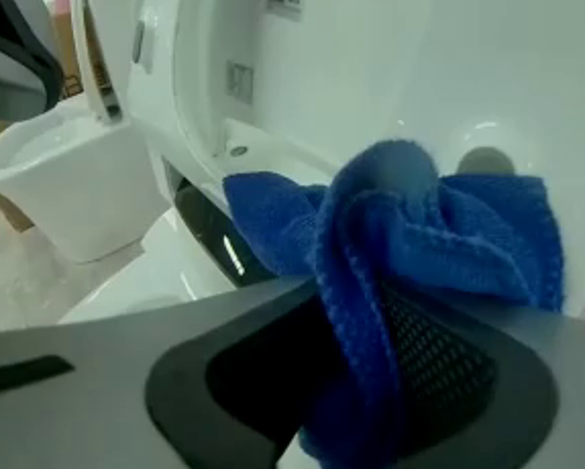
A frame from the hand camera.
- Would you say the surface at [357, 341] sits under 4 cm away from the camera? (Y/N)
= N
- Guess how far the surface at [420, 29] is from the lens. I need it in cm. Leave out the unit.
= 14.3
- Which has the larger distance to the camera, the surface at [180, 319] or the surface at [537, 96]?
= surface at [537, 96]
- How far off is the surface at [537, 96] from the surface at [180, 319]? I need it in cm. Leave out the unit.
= 17.7
